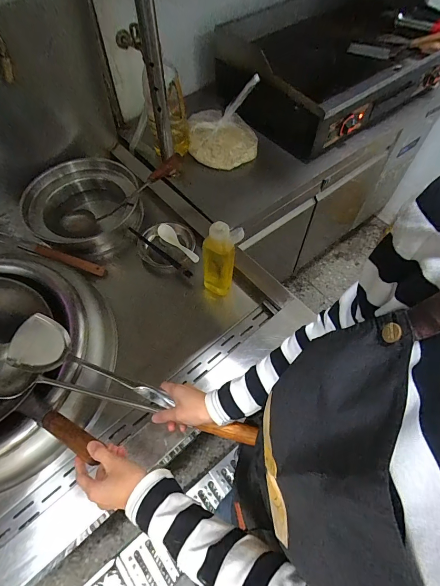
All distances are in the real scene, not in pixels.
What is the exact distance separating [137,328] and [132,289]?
0.385ft

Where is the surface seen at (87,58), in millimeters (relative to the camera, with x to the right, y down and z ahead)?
(-373, -662, 907)

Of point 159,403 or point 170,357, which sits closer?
point 159,403

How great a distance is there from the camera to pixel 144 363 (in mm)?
729

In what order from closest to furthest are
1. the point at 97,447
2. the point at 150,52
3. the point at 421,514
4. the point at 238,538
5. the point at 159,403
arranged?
the point at 421,514 → the point at 238,538 → the point at 97,447 → the point at 159,403 → the point at 150,52

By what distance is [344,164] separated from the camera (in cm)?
105.4

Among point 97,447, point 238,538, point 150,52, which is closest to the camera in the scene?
point 238,538

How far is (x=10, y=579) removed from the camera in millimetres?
500

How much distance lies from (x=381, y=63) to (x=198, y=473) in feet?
5.118

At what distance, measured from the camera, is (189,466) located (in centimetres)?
125.1

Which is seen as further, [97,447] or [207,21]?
[207,21]

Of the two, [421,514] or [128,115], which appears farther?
[128,115]

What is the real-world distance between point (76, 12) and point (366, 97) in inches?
31.45

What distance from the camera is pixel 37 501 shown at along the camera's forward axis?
0.596 m

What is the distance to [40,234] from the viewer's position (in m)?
0.853

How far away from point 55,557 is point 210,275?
0.585 metres

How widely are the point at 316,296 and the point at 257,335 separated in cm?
102.6

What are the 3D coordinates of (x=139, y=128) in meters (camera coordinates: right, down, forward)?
(-0.262, -0.538, 1.052)

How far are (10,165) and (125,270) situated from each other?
666mm

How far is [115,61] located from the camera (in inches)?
37.22

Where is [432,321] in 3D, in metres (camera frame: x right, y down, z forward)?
(0.145, 0.020, 0.219)

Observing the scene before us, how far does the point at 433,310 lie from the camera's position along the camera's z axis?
0.714ft

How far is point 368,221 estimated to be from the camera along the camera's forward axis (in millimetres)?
1809
